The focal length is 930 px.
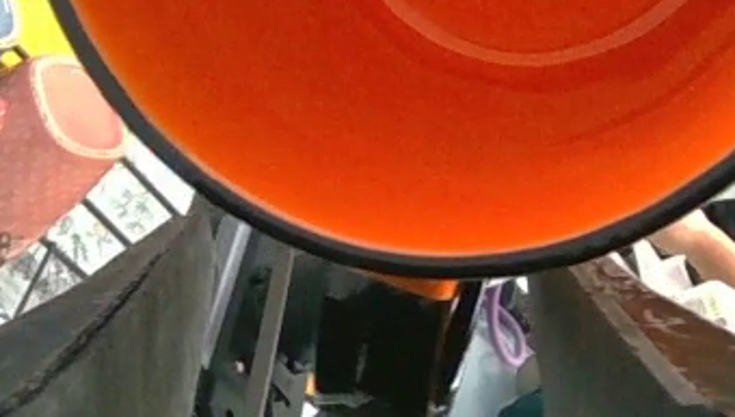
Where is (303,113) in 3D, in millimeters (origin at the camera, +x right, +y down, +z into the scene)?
(-8, -13, 122)

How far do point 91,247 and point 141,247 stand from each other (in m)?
0.375

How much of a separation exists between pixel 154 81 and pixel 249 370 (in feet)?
1.450

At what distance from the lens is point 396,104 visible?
13.3cm

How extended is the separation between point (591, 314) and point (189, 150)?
48 millimetres

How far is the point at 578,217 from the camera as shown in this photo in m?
0.096

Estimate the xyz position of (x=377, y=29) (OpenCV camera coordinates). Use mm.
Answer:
(2, -29, 145)

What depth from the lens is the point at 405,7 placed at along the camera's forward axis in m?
0.148

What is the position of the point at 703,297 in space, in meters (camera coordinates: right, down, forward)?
(0.381, 0.098, 1.059)

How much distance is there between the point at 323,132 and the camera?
0.397ft

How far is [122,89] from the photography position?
0.103 m

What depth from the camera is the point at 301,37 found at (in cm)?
13.3

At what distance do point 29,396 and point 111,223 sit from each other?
0.419 meters

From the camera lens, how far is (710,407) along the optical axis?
0.074 meters

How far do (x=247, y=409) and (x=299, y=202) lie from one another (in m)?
0.425

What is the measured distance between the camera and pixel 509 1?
143 mm

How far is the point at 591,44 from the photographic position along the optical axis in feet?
0.453
